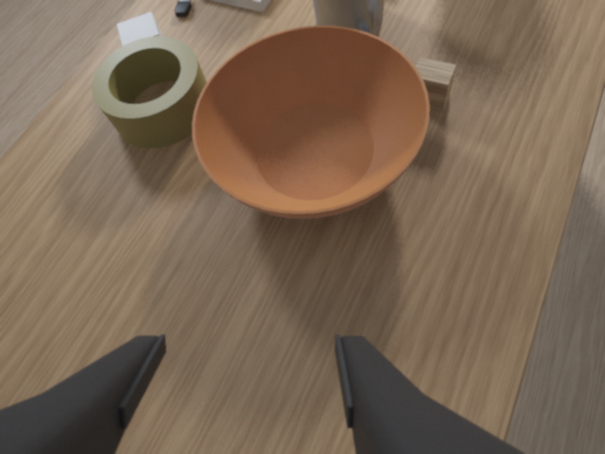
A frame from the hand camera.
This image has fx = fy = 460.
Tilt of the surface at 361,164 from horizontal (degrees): 0 degrees
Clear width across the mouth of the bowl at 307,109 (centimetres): 19.9 centimeters
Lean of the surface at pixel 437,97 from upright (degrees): 0 degrees
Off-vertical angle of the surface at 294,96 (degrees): 51 degrees
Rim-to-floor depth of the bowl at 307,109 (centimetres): 5.7 centimeters
